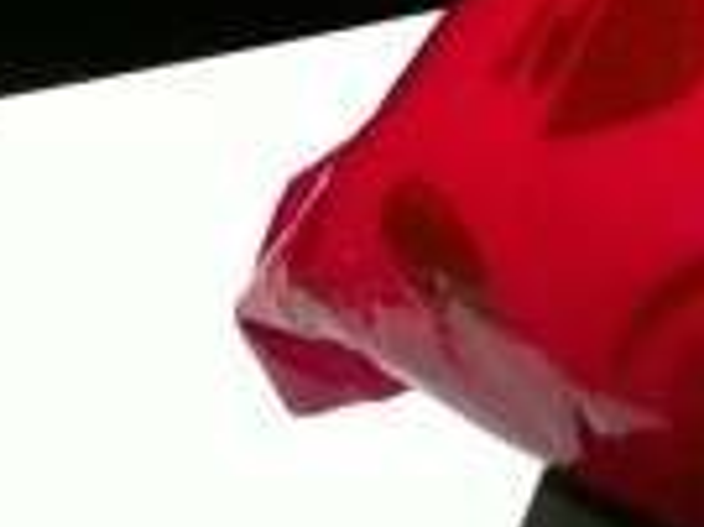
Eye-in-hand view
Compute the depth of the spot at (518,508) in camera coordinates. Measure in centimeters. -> That's 23.9 cm.
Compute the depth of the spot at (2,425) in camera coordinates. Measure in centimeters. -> That's 28.7 cm.
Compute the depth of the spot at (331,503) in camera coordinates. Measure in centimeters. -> That's 24.9 cm.
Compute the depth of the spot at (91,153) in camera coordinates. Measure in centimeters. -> That's 40.6 cm.
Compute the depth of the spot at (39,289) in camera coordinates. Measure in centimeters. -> That's 33.7 cm.
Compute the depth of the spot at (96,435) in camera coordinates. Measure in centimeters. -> That's 27.9 cm.
